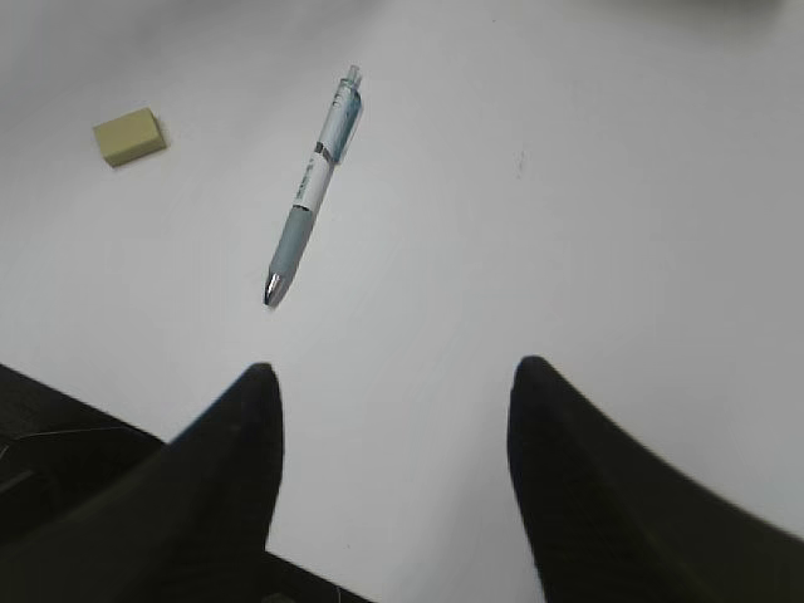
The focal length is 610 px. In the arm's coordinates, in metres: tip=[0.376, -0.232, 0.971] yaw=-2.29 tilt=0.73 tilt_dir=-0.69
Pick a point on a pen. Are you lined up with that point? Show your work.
Pen: pixel (347, 106)
Spot straight below the gripper: (402, 447)
Error right in the image ≈ -0.028 m
Error up in the image ≈ 0.184 m
Image right, in the arm's axes = (cos(yaw), sin(yaw)) = (cos(-2.29), sin(-2.29)) = (-0.659, -0.752)
Image up, in the arm's axes = (-sin(yaw), cos(yaw)) = (0.752, -0.659)
Move = error right * image right + error up * image up = -0.028 * (-0.659, -0.752) + 0.184 * (0.752, -0.659) = (0.157, -0.100) m
New position = tip + move = (0.376, -0.232) + (0.157, -0.100) = (0.533, -0.332) m
Length of the move = sqrt(0.157^2 + (-0.100)^2) = 0.186 m
Lined up (within 0.02 m)? 0.186 >= 0.02, so no
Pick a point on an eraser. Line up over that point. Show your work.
Eraser: pixel (130, 137)
Spot straight below the gripper: (402, 447)
Error right in the image ≈ -0.143 m
Error up in the image ≈ 0.162 m
Image right, in the arm's axes = (cos(yaw), sin(yaw)) = (cos(-2.29), sin(-2.29)) = (-0.659, -0.752)
Image up, in the arm's axes = (-sin(yaw), cos(yaw)) = (0.752, -0.659)
Move = error right * image right + error up * image up = -0.143 * (-0.659, -0.752) + 0.162 * (0.752, -0.659) = (0.216, 0.001) m
New position = tip + move = (0.376, -0.232) + (0.216, 0.001) = (0.592, -0.231) m
Length of the move = sqrt(0.216^2 + 0.001^2) = 0.216 m
Lined up before the move (within 0.02 m)? 0.216 >= 0.02, so no
